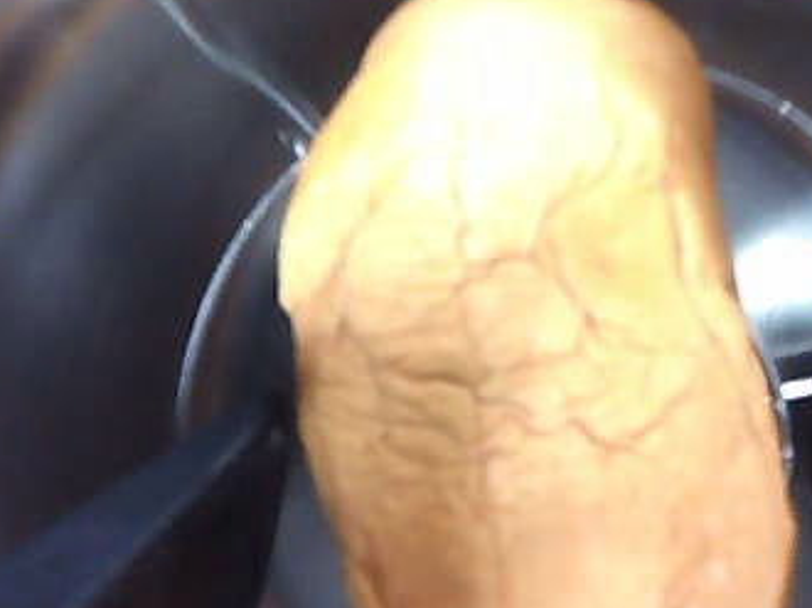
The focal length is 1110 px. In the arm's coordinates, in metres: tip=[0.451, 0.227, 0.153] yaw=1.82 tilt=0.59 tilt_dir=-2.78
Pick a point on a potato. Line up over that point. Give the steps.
Potato: at (542, 355)
Where the gripper would land: (555, 423)
Gap right in the picture ≈ 0.001 m
Gap up in the picture ≈ 0.006 m
Picture right, in the arm's axes = (cos(yaw), sin(yaw)) = (cos(1.82), sin(1.82)) = (-0.247, 0.969)
Picture up, in the arm's axes = (-sin(yaw), cos(yaw)) = (-0.969, -0.247)
Move = gap right * picture right + gap up * picture up = 0.001 * (-0.247, 0.969) + 0.006 * (-0.969, -0.247) = (-0.006, -0.001) m
Target = tip + move = (0.451, 0.227) + (-0.006, -0.001) = (0.445, 0.226) m
Length of the move = sqrt((-0.006)^2 + (-0.001)^2) = 0.006 m
Lined up before moving (within 0.02 m)? 0.006 < 0.02, so yes
